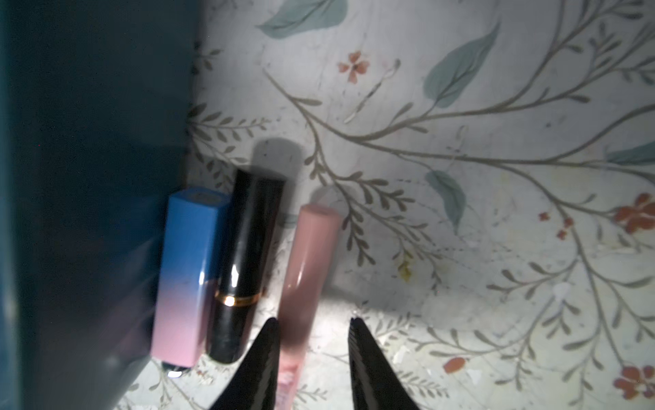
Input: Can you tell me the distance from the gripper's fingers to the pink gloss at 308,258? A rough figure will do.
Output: 3 cm
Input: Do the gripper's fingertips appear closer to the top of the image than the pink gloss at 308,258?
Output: no
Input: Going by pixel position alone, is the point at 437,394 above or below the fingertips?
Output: below
